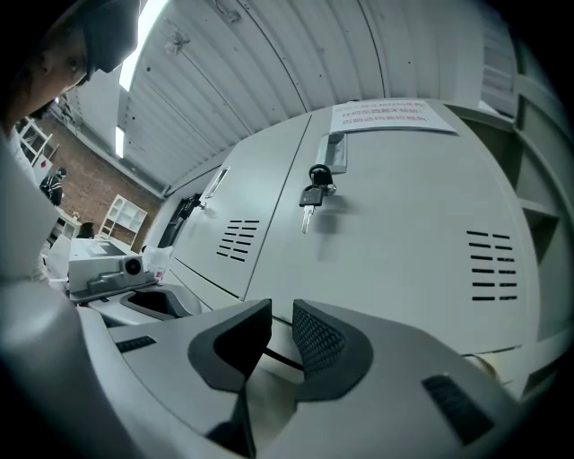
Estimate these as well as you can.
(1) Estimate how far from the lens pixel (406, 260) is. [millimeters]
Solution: 83 millimeters
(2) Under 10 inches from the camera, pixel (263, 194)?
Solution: yes
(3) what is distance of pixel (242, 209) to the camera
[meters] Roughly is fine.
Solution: 0.21 meters
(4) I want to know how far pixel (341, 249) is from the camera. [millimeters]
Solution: 113 millimeters
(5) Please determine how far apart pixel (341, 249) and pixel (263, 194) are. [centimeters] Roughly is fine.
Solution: 14 centimeters
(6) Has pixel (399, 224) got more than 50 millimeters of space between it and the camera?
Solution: yes
